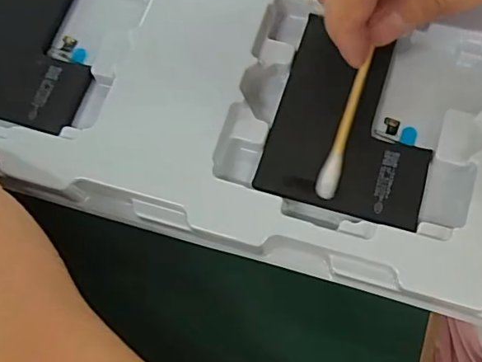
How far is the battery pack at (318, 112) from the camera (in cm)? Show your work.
Endpoints: (391, 45), (336, 213)
True size ≈ 6.7 cm
Size in the image = sqrt((391 - 336)^2 + (213 - 45)^2) = 177 px
Focal length ≈ 500 px
Depth = focal length * true size / size in the image = 500 * 6.7 / 177 = 18.9 cm
